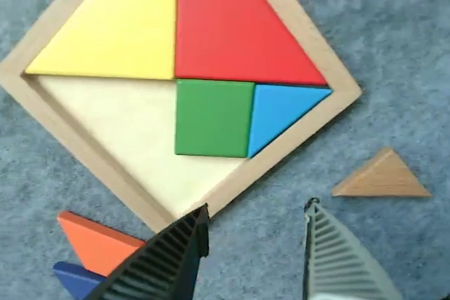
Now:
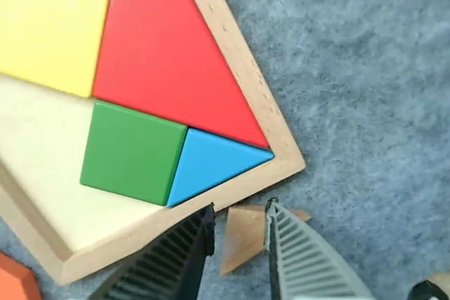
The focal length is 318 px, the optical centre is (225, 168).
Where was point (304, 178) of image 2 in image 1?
[361, 107]
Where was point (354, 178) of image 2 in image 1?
[407, 95]
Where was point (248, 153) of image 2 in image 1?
[310, 92]
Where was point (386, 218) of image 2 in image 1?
[442, 125]
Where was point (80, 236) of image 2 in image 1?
[181, 200]
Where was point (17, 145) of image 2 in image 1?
[118, 134]
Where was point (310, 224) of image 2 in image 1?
[376, 146]
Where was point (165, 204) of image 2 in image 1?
[246, 155]
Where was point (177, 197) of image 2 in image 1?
[255, 146]
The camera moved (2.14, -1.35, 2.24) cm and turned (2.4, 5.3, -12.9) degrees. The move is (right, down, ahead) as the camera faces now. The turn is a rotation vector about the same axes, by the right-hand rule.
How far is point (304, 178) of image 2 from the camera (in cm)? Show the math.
Match in image 1: (361, 107)
Lens distortion: small
Without the rotation = (361, 107) rotated by (-2.4, -5.3, 12.9) degrees = (335, 150)
Parallax in x = 335 - 304 = 31 px
Pixels from centre = 335 - 225 = 110 px
Depth = (focal length * move right - pixels from centre * move ahead) / parallax = (318 * 2.14 - 110 * 2.24) / 31 = (680.52 - 246.4) / 31 = 434.12 / 31 = 14.0 cm
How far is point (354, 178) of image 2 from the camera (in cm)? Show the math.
Match in image 1: (407, 95)
Lens distortion: small
Without the rotation = (407, 95) rotated by (-2.4, -5.3, 12.9) degrees = (378, 149)
Parallax in y = 149 - 178 = -29 px
Pixels from centre = 149 - 168 = -19 px
Depth = (focal length * move down - pixels from centre * move ahead) / parallax = (318 * (-1.35) - (-19) * 2.24) / (-29) = (-429.3 - (-42.56)) / (-29) = -386.74 / (-29) = 13.3 cm
